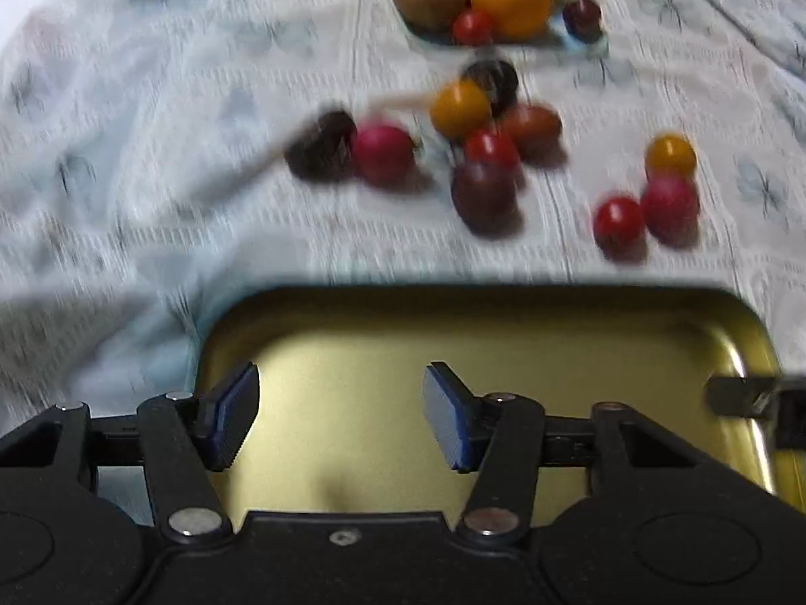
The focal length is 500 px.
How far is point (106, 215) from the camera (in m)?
0.283
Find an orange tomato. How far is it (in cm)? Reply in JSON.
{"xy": [460, 109], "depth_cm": 29.8}
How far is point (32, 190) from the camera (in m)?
0.299
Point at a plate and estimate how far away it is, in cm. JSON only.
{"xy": [572, 46], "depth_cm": 38.0}
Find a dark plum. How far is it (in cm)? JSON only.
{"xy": [485, 194], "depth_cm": 26.7}
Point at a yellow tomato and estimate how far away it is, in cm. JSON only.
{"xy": [670, 154], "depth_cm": 27.6}
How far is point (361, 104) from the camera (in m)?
0.309
